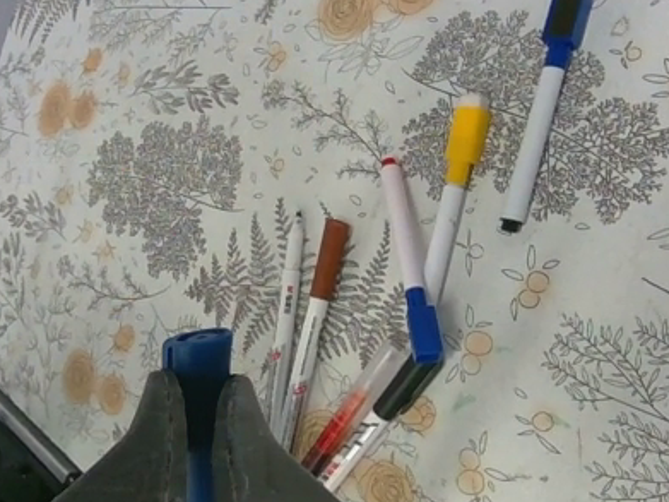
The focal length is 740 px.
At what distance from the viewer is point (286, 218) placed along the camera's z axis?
0.418 m

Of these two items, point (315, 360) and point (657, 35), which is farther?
point (315, 360)

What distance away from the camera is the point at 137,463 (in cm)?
9.2

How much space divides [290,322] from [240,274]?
5.2cm

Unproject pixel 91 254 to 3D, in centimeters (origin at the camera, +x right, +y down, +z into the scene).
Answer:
(-17.5, 0.2, 51.6)

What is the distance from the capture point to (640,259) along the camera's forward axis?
0.312 meters

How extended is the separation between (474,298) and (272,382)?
11.5 cm

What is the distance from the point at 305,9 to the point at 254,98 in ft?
0.188

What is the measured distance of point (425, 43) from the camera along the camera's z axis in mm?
386

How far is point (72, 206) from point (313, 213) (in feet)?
0.749

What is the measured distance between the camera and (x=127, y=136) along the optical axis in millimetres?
514

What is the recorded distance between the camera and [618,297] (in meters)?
0.314

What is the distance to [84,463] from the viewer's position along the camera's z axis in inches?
19.09

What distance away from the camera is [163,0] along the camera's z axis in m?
0.513

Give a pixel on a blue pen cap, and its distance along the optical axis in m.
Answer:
(197, 360), 0.135 m

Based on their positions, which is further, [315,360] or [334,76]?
[334,76]

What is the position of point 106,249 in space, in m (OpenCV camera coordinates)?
(-0.161, -0.002, 0.508)

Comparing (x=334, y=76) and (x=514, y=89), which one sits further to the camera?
(x=334, y=76)
